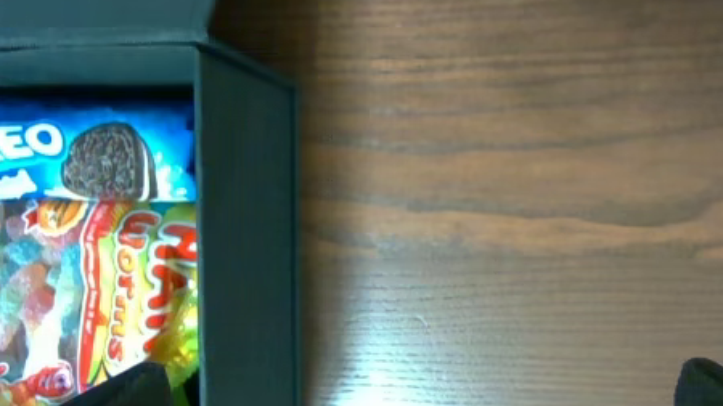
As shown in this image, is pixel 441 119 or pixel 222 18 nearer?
pixel 441 119

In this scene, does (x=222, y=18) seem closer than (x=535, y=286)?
No

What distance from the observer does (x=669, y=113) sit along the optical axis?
0.676 feet

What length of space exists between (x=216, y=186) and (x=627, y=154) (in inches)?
6.48

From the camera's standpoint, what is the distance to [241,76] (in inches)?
7.66

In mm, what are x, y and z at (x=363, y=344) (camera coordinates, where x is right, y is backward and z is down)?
(2, -244, 66)

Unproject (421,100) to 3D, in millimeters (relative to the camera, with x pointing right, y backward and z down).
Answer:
(27, -231, -46)

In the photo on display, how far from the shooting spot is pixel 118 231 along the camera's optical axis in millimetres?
235

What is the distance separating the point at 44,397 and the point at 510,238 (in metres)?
0.222

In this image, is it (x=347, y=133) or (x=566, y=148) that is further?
(x=347, y=133)

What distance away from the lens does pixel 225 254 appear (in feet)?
0.605

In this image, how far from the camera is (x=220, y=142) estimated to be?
182 millimetres

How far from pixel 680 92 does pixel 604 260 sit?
77 millimetres

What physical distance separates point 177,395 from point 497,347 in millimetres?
141

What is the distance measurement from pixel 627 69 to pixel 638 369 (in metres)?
0.130

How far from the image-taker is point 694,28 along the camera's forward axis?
20.2 centimetres

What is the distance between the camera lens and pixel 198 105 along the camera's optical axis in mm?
170

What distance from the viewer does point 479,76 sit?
224 millimetres

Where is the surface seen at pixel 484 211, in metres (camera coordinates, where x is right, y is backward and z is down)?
(0.055, -0.227, 0.004)

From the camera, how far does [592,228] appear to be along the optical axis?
0.216 m

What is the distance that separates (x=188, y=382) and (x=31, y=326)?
0.079 metres
